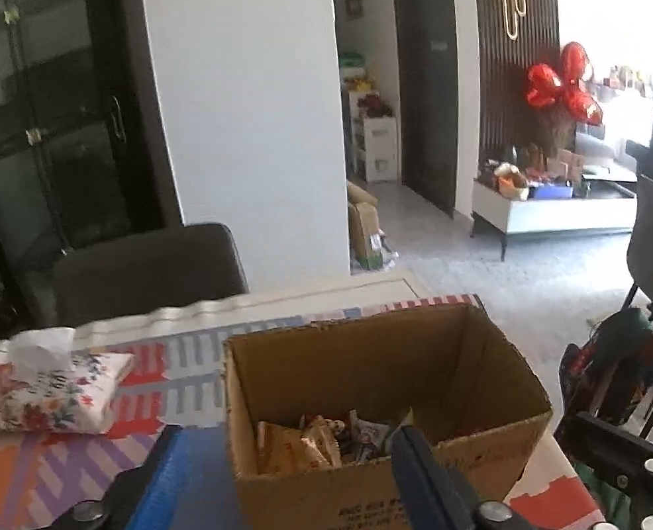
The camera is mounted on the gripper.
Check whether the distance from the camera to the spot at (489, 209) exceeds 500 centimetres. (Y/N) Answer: N
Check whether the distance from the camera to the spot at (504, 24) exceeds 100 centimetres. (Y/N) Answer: Y
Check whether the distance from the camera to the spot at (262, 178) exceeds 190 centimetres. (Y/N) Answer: N
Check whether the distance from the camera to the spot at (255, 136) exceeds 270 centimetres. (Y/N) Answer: N
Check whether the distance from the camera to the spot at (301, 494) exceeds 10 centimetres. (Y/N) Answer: Y
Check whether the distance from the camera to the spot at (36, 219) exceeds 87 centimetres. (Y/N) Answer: Y
